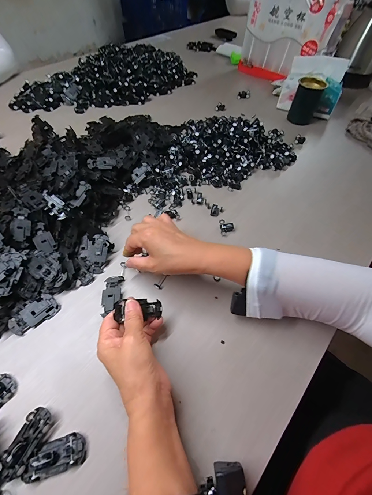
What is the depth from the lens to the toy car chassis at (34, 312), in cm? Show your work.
Edges: (8, 328), (55, 299)
Actual size across the line of sight ≈ 8.2 cm
Size in the image = √((55 − 8)² + (328 − 299)²) = 55 px
Focal length ≈ 240 px
Distance from the camera = focal length × actual size ÷ size in the image = 240 × 8.2 ÷ 55 = 35.8 cm
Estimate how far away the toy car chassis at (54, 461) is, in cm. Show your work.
Edges: (23, 474), (87, 449)
Actual size across the line of sight ≈ 7.6 cm
Size in the image = √((87 − 23)² + (474 − 449)²) = 69 px
Distance from the camera = focal length × actual size ÷ size in the image = 240 × 7.6 ÷ 69 = 26.4 cm
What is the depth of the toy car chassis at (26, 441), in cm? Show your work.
Edges: (49, 411), (0, 486)
Actual size across the line of sight ≈ 10.1 cm
Size in the image = √((49 − 0)² + (486 − 411)²) = 90 px
Distance from the camera = focal length × actual size ÷ size in the image = 240 × 10.1 ÷ 90 = 26.9 cm
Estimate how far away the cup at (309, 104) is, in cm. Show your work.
Edges: (316, 76), (293, 124)
Actual size across the line of sight ≈ 15.2 cm
Size in the image = √((316 − 293)² + (124 − 76)²) = 53 px
Distance from the camera = focal length × actual size ÷ size in the image = 240 × 15.2 ÷ 53 = 68.8 cm
